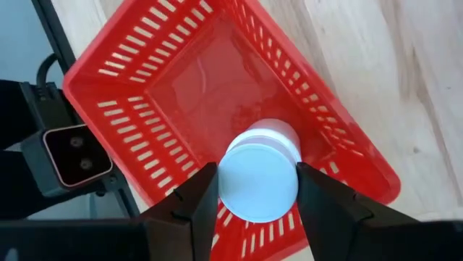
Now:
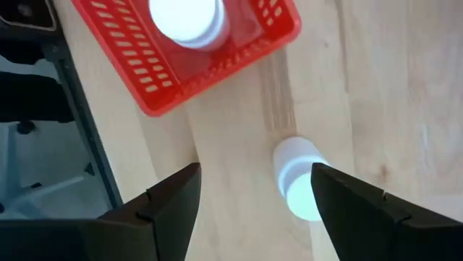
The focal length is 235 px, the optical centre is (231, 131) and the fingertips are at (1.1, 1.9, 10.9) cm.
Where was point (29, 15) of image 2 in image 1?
[89, 167]
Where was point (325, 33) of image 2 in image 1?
[415, 138]
